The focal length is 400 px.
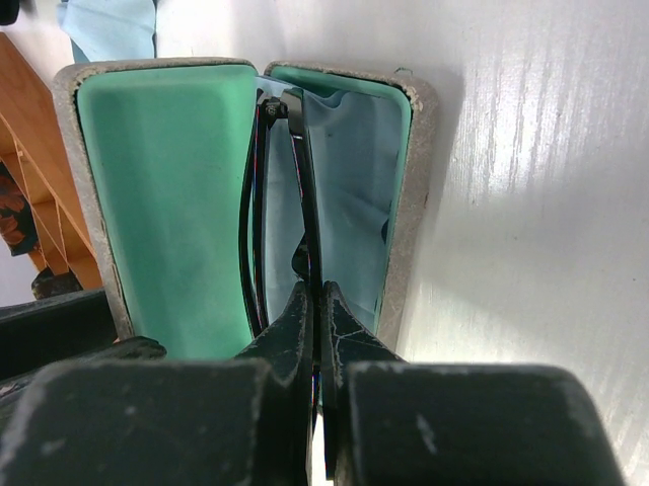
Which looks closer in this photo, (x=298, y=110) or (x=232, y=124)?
(x=298, y=110)

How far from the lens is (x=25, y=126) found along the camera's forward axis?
0.337 m

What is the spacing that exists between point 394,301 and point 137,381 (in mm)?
127

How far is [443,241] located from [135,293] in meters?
0.110

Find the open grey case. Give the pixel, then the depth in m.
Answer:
(419, 203), 0.133 m

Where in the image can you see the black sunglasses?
(249, 234)

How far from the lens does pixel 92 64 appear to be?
10.9cm

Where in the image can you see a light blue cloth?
(350,172)

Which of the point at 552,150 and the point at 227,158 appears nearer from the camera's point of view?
the point at 552,150

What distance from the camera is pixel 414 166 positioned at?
0.402ft

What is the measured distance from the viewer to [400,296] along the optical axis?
0.503 feet

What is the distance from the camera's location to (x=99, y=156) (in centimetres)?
11.5

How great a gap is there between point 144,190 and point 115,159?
0.61 inches

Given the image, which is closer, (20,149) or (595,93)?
(595,93)

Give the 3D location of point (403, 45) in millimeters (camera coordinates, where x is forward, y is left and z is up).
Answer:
(120, -24, 61)

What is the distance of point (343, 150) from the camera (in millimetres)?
146

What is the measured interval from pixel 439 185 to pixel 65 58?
1.120 ft

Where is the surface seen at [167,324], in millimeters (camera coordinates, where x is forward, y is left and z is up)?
(160, 64, -33)

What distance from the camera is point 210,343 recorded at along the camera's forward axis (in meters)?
0.186

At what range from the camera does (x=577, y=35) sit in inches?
3.58
